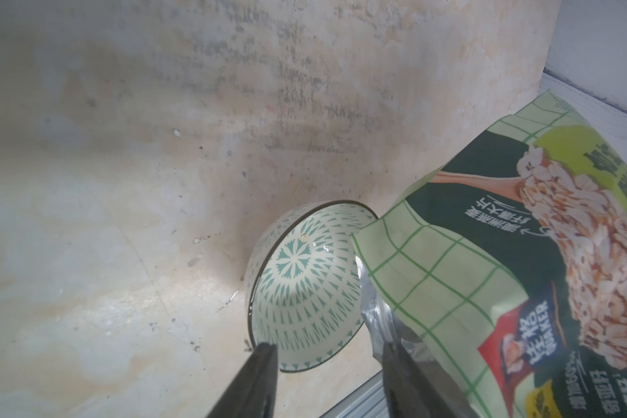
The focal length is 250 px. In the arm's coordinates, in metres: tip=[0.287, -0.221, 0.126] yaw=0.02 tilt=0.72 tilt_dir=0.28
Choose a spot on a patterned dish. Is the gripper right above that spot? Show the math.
Patterned dish: pixel (300, 279)
Spot straight below the gripper: (256, 283)
Offset right in the image ≈ 0.060 m
Offset up in the image ≈ -0.043 m
Image right, in the arm's axes = (cos(yaw), sin(yaw)) = (cos(0.02), sin(0.02)) = (1.000, 0.020)
Image up, in the arm's axes = (-sin(yaw), cos(yaw)) = (-0.020, 1.000)
Move = offset right × image right + offset up × image up = 0.060 × (1.000, 0.020) + (-0.043) × (-0.020, 1.000) = (0.061, -0.042) m
Goal = tip + move = (0.287, -0.221) + (0.061, -0.042) = (0.348, -0.263) m
Length of the move = √(0.061² + (-0.042)²) = 0.074 m
Lined up (within 0.02 m)? 0.074 ≥ 0.02, so no
